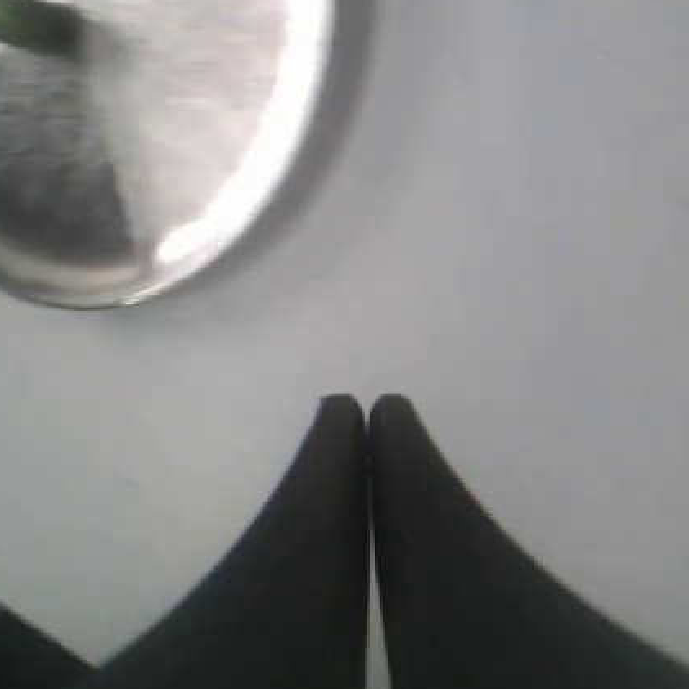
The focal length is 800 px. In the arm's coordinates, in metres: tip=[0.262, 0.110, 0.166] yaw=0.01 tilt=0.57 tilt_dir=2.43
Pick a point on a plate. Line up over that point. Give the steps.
Plate: pixel (236, 207)
Going straight down, the gripper lands at: (555, 395)
Gap right in the image ≈ -0.121 m
Gap up in the image ≈ 0.065 m
Image right, in the arm's axes = (cos(yaw), sin(yaw)) = (cos(0.01), sin(0.01)) = (1.000, 0.010)
Image up, in the arm's axes = (-sin(yaw), cos(yaw)) = (-0.010, 1.000)
Move = gap right × image right + gap up × image up = -0.121 × (1.000, 0.010) + 0.065 × (-0.010, 1.000) = (-0.122, 0.064) m
Target = tip + move = (0.262, 0.110) + (-0.122, 0.064) = (0.140, 0.174) m
Length of the move = √((-0.122)² + 0.064²) = 0.138 m
Lined up already (within 0.02 m)? 0.138 ≥ 0.02, so no
